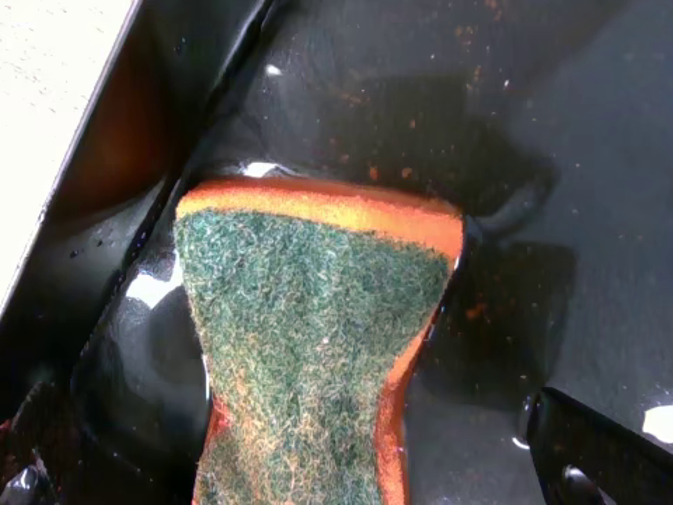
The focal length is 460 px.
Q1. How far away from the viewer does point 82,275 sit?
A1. approx. 10.3 centimetres

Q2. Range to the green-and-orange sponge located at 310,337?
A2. approx. 9.3 centimetres

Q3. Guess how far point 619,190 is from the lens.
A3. approx. 10.2 centimetres

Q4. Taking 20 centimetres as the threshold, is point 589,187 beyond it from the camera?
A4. no

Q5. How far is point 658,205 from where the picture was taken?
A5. approx. 10.2 centimetres

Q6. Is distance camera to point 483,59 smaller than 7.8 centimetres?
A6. no

